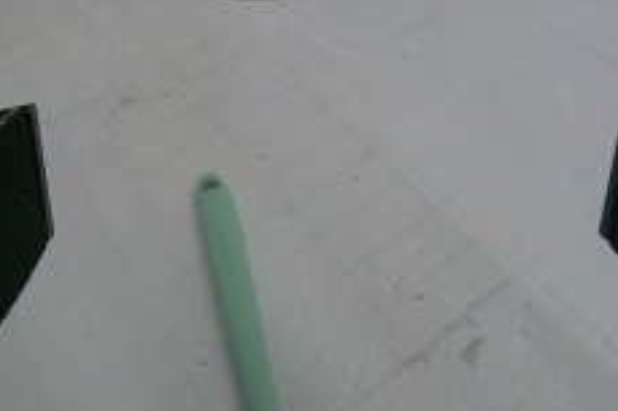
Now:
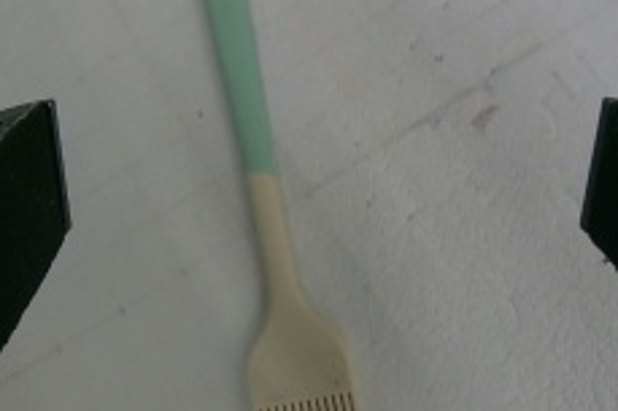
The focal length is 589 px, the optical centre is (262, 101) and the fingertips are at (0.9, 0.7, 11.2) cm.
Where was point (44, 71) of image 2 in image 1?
[56, 327]
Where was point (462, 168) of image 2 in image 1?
[460, 405]
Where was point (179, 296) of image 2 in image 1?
out of view
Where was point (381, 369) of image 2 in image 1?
out of view
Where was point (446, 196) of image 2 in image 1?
out of view
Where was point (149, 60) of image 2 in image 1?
[156, 313]
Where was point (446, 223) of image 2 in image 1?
out of view
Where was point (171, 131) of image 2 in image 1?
[175, 381]
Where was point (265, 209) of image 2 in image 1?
out of view
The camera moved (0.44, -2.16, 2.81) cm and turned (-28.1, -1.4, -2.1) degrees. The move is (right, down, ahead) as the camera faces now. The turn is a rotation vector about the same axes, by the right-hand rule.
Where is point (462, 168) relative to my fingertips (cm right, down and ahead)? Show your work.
In image 1: (460, 405)
Lens distortion: small
Corrected for the turn = (460, 405) rotated by (28.1, 1.4, 2.1) degrees = (448, 100)
Disparity in y = 100 − 168 = -68 px
Pixels from centre = 100 − 101 = -1 px
Depth = (focal length × move down − pixels from centre × move ahead) / disparity = (589 × (-2.16) − (-1) × 2.81) / (-68) = (-1272.24 − (-2.81)) / (-68) = -1269.43 / (-68) = 18.7 cm
Right of the camera = (x − centre x) × depth / focal length = (462 − 262) × 18.7 / 589 = 6.3 cm
Down from the camera = (y − centre y) × depth / focal length = (168 − 101) × 18.7 / 589 = 2.1 cm
Offset = (right, down, depth) − fingertips = (6.3, 2.1, 18.7) − (0.9, 0.7, 11.2) = (5.4, 1.4, 7.5) cm
Between the fingers? no
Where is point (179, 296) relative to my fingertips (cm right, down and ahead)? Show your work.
In image 1: out of view, so can't triangulate
Depth by eye ≈ 18.9 cm
Right of the camera = (x − centre x) × depth / focal length = (179 − 262) × 18.9 / 589 = -2.7 cm
Down from the camera = (y − centre y) × depth / focal length = (296 − 101) × 18.9 / 589 = 6.3 cm
Offset = (right, down, depth) − fingertips = (-2.7, 6.3, 18.9) − (0.9, 0.7, 11.2) = (-3.6, 5.6, 7.7) cm
Between the fingers? no
